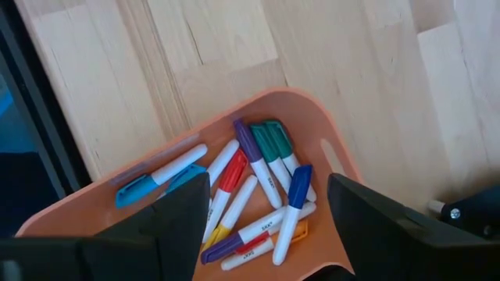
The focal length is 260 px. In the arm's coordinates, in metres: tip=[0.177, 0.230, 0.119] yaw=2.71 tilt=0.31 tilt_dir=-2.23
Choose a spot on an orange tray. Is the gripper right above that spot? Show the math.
Orange tray: pixel (308, 109)
Where the gripper would land: (252, 154)
Offset right in the image ≈ 0.032 m
Offset up in the image ≈ 0.035 m
Image right, in the arm's axes = (cos(yaw), sin(yaw)) = (cos(2.71), sin(2.71)) = (-0.908, 0.418)
Image up, in the arm's axes = (-sin(yaw), cos(yaw)) = (-0.418, -0.908)
Move = offset right × image right + offset up × image up = 0.032 × (-0.908, 0.418) + 0.035 × (-0.418, -0.908) = (-0.044, -0.018) m
Goal = tip + move = (0.177, 0.230) + (-0.044, -0.018) = (0.133, 0.212) m
Length of the move = √((-0.044)² + (-0.018)²) = 0.048 m
Lined up (within 0.02 m)? 0.048 ≥ 0.02, so no
